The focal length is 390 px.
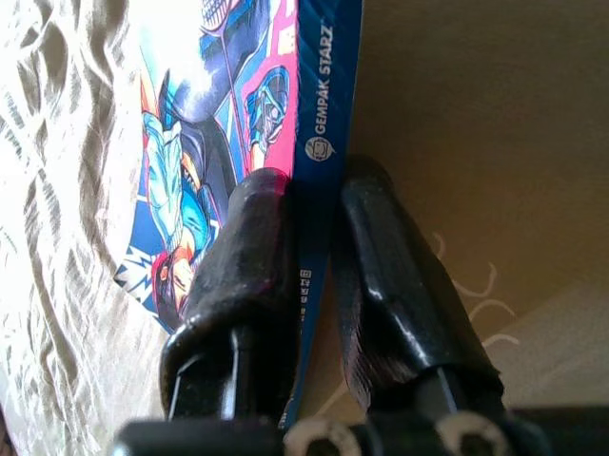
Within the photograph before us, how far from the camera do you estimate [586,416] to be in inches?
2.10

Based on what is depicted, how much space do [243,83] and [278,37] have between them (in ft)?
0.11

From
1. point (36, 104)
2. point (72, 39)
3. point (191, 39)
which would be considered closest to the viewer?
point (191, 39)

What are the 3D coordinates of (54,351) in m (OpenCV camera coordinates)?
(-0.219, 0.113, 0.336)

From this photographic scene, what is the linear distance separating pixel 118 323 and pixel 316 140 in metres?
0.23

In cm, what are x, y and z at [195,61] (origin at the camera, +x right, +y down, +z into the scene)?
(-4.2, -6.6, 15.2)

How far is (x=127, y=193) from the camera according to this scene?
230mm

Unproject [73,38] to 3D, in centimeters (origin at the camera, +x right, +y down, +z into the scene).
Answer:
(-14.0, -11.5, 23.2)

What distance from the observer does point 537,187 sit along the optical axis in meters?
0.08

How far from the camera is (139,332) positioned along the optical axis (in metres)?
0.23

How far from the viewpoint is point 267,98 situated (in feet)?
0.31

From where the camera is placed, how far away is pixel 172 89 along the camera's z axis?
17.9cm

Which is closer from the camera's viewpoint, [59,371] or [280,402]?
[280,402]

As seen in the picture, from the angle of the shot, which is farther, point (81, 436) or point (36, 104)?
point (81, 436)

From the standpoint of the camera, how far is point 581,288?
85 mm

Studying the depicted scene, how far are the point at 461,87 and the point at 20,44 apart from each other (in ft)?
1.11

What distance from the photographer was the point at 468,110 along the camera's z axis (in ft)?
0.28

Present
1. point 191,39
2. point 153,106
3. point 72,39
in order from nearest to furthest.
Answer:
point 191,39 < point 153,106 < point 72,39

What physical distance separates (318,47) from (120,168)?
0.19 meters

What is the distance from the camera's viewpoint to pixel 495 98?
84mm

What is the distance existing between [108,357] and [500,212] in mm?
266

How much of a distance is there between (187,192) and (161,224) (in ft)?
0.15

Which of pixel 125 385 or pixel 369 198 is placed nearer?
pixel 369 198
